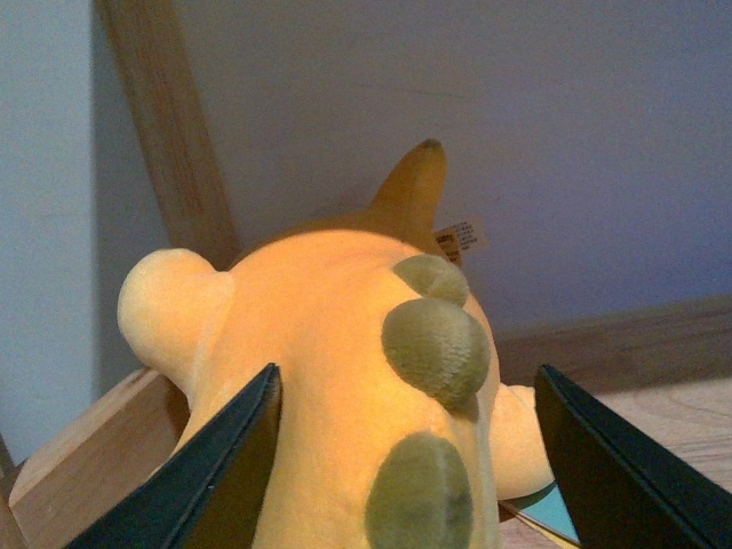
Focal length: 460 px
1. Locate the pointed ear with one point. Return JSON.
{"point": [414, 184]}
2. how far away is the point at (246,474) from the camera in this shot
In metres, please. Return JSON.
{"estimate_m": 0.080}
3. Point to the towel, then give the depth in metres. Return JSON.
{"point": null, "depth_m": null}
4. Could you estimate how far the point at (15,293) is from the camera? In metres, please. Return JSON.
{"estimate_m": 0.391}
